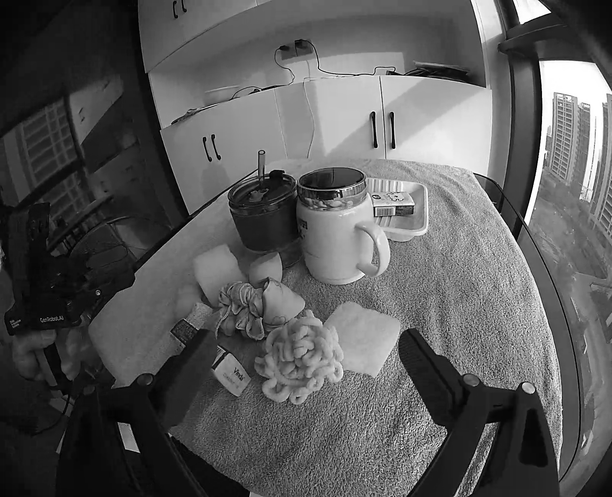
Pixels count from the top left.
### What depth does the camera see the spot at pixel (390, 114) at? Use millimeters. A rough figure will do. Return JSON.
{"result_mm": 608}

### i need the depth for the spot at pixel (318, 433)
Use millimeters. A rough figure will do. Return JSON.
{"result_mm": 153}

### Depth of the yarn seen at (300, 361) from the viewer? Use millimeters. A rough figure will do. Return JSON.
{"result_mm": 165}

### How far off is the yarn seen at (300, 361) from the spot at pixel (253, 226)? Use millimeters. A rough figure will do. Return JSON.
{"result_mm": 160}

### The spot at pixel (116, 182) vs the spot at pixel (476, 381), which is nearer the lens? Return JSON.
{"result": "spot at pixel (476, 381)"}

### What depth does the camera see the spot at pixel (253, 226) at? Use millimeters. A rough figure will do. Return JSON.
{"result_mm": 260}

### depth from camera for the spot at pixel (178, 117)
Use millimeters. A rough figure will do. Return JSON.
{"result_mm": 975}

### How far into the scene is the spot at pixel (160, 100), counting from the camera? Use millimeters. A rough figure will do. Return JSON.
{"result_mm": 863}

